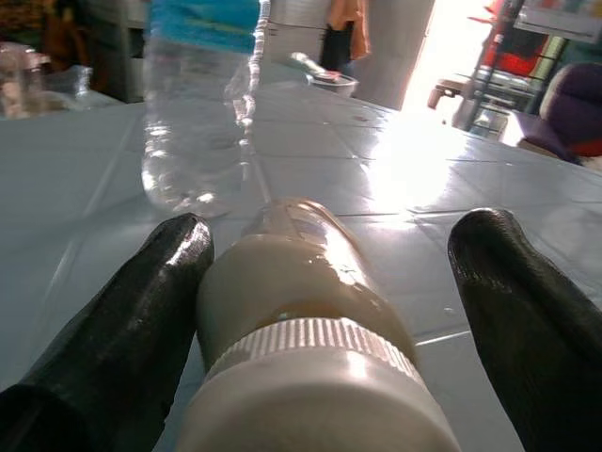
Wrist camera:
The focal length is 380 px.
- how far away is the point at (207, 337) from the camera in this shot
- 7.4cm
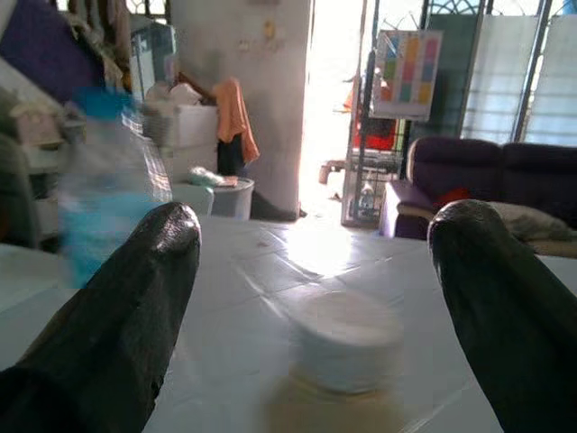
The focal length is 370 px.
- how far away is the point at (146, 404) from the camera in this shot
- 6.8cm
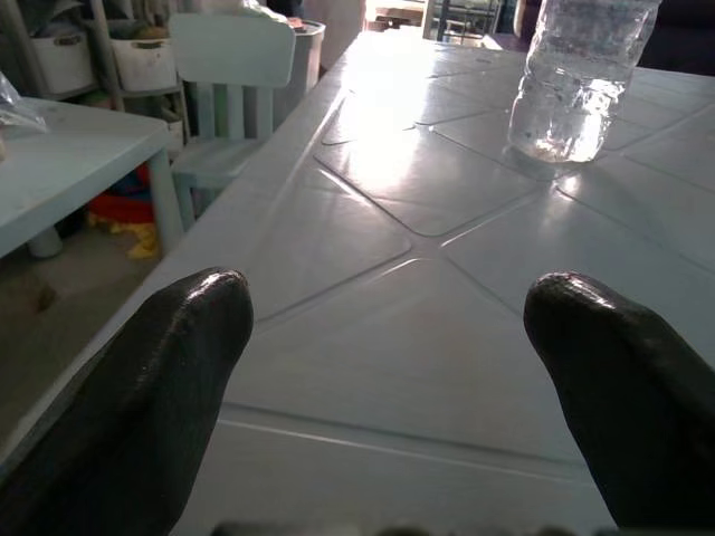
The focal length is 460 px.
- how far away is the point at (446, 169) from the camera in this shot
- 27.9cm
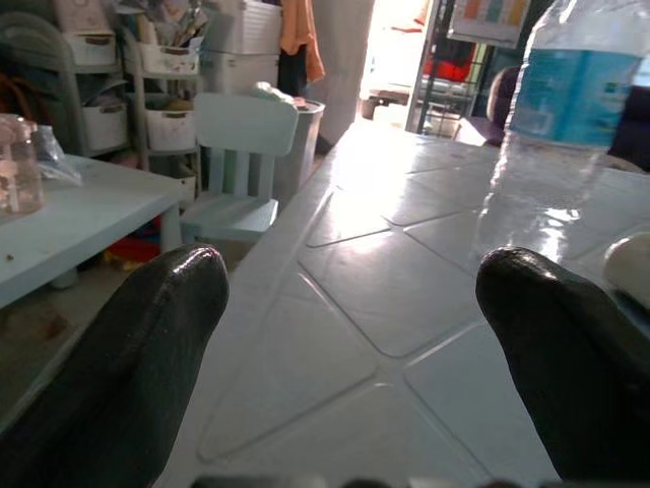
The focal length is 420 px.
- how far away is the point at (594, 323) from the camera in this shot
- 6.6cm
